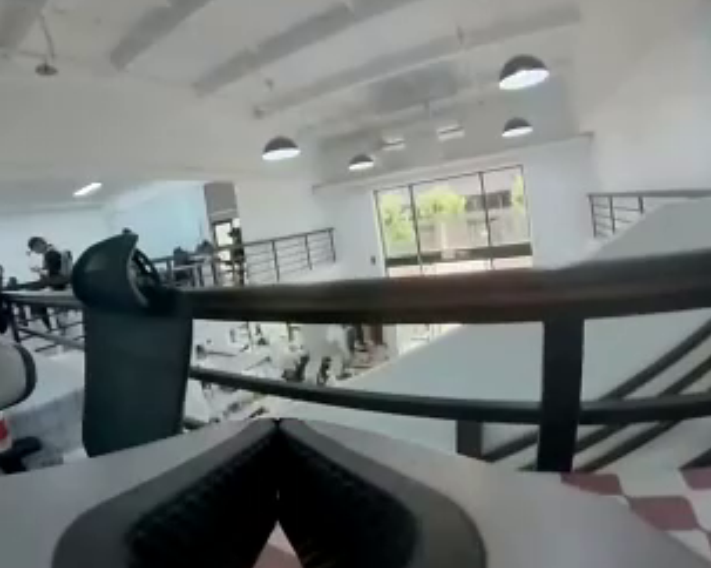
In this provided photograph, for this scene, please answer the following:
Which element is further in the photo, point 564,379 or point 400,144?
point 400,144

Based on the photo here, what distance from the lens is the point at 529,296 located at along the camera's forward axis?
50.2 cm

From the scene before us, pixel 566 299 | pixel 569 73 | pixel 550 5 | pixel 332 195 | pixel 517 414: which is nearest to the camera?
pixel 566 299

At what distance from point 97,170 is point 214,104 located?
202.0 cm

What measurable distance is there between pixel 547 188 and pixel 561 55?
1996 millimetres

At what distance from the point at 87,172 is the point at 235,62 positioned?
2.429m

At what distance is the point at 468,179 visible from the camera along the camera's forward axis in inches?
231.37

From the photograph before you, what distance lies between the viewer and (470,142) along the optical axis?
5.555 metres

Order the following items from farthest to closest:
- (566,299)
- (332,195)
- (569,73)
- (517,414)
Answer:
(332,195) → (569,73) → (517,414) → (566,299)

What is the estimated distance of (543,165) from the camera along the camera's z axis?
527.7 centimetres

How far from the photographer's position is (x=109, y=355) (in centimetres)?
69.6

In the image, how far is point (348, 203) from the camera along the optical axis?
20.976 feet

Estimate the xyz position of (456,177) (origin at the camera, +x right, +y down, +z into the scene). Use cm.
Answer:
(176.6, -178.1, 592.9)

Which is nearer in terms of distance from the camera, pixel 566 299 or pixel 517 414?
pixel 566 299

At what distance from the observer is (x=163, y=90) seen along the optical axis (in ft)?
12.317

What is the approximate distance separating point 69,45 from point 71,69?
10.83 inches

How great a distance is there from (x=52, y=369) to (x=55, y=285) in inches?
134.71

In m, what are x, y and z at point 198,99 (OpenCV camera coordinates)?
(-2.138, -2.584, 4.197)

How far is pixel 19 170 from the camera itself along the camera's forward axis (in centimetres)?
255.2

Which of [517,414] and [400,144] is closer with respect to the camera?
[517,414]

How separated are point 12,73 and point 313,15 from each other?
3440 millimetres

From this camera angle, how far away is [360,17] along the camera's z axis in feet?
11.087

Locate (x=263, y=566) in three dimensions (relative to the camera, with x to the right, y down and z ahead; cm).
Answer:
(-9.4, 34.8, 36.9)
